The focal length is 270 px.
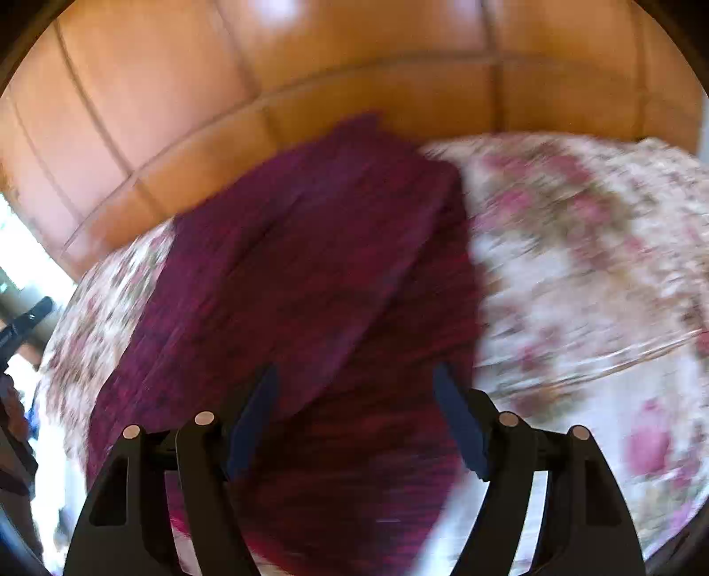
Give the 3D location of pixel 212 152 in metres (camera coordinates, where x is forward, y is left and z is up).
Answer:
(0.436, 0.280, 0.283)

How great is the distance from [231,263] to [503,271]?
284mm

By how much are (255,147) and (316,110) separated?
5.48 inches

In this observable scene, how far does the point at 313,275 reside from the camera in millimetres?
243

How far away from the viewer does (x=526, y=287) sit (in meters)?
0.214

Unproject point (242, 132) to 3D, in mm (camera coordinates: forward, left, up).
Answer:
(407, 205, 299)

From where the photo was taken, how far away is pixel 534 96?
29.2 cm

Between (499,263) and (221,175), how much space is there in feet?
1.736

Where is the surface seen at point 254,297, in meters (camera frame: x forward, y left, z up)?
(0.247, 0.094, -0.003)

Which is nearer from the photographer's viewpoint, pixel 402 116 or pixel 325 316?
pixel 325 316

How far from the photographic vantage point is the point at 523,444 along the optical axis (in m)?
0.059

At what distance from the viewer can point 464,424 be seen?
0.081 metres

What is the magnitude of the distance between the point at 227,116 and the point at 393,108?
0.295 meters

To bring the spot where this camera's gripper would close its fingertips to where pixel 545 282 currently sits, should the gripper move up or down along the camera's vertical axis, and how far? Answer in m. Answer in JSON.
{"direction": "up", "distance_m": 0.047}

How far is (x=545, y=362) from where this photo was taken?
0.170 metres

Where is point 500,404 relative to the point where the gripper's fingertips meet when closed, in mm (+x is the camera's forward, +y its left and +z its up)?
(34, -105, -42)

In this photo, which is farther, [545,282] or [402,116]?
[402,116]

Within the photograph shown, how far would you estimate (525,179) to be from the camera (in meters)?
0.291

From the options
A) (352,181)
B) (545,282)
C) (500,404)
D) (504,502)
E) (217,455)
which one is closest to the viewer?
(504,502)

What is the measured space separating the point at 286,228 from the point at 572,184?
1.273 feet

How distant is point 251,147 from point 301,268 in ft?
1.127

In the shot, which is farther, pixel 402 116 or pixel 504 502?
pixel 402 116

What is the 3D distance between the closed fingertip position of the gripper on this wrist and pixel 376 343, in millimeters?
74

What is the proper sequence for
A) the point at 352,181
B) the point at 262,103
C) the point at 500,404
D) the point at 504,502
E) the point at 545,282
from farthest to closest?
the point at 262,103
the point at 352,181
the point at 545,282
the point at 500,404
the point at 504,502

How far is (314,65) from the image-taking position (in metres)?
0.311

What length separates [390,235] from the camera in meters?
0.245

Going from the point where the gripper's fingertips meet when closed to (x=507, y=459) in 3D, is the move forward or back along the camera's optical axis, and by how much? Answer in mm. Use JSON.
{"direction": "back", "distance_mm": 74}
